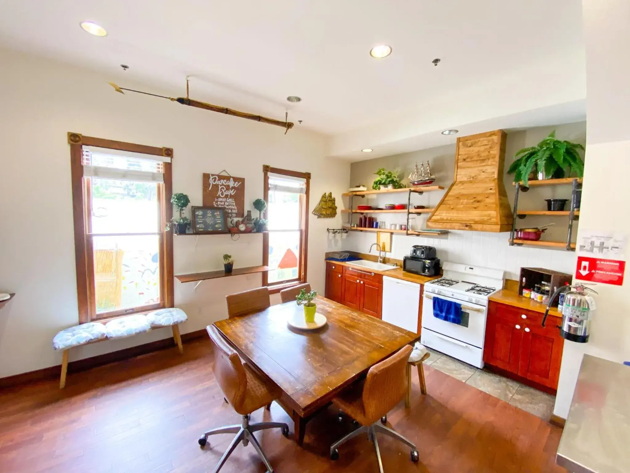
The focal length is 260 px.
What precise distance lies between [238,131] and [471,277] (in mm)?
3600

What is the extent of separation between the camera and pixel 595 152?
6.18 feet

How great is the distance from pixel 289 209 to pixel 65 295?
2.81 meters

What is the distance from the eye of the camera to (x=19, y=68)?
225 cm

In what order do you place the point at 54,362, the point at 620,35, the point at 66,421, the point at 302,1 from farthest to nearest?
1. the point at 54,362
2. the point at 66,421
3. the point at 302,1
4. the point at 620,35

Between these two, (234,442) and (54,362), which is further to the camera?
(54,362)

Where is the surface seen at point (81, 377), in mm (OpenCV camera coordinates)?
(-2286, 1383, 2566)

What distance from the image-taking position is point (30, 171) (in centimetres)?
236

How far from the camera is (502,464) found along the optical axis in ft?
5.91

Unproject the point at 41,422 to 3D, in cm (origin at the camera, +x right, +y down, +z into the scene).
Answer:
(-210, 143, 201)

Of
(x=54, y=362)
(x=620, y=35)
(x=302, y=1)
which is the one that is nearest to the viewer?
(x=620, y=35)

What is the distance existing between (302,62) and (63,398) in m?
3.58

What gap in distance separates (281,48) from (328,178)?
2595 mm

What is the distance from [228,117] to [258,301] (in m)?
2.39

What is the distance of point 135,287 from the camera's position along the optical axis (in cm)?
300

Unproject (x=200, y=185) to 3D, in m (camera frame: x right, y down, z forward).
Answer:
(-1.42, -0.63, 3.25)

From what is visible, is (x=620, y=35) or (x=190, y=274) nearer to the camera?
(x=620, y=35)

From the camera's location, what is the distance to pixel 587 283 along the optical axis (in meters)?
1.96

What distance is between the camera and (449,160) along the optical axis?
3576 millimetres

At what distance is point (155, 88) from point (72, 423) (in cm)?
317

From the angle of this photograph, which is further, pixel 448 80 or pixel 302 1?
pixel 448 80

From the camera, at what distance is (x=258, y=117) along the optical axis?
3.03 m

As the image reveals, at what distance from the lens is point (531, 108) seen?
2.32 m
